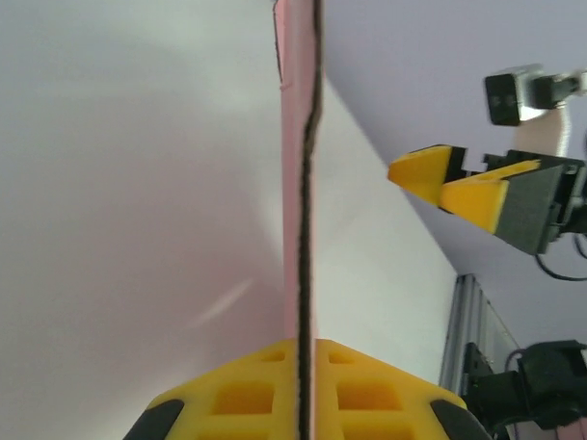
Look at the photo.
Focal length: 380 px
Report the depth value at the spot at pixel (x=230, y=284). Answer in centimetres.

31.0 cm.

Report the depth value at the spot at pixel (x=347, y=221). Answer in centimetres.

50.8 cm.

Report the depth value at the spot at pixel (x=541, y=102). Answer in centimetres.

24.9 cm.

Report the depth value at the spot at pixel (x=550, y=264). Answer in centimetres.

72.1 cm.

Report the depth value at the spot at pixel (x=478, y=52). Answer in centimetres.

60.1 cm.

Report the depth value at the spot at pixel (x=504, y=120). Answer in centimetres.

26.5 cm.

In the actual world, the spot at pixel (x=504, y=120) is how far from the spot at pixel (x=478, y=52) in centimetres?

41.7 cm.

